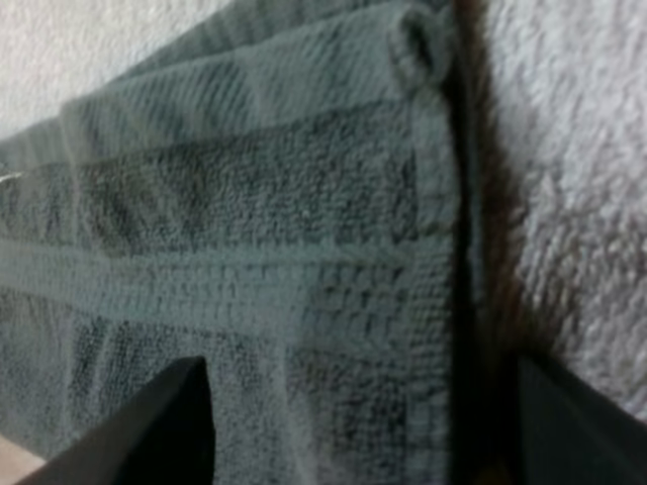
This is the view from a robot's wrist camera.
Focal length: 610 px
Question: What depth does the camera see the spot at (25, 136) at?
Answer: 0.228 metres.

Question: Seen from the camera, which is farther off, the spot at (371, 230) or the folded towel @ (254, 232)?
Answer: The folded towel @ (254, 232).

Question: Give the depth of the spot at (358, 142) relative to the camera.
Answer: 0.117 metres.

